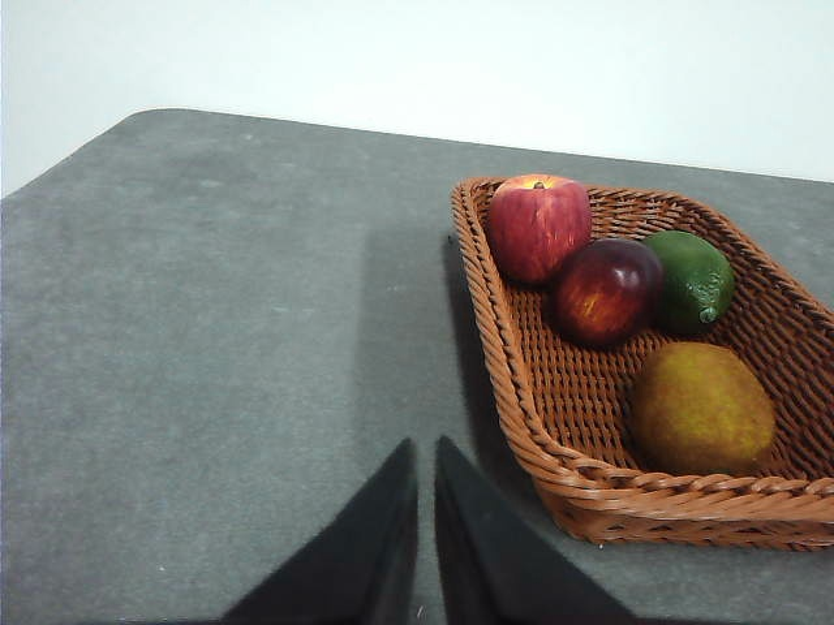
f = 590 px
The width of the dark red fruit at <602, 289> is 5.8 cm.
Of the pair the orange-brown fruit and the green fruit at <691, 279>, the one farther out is the green fruit.
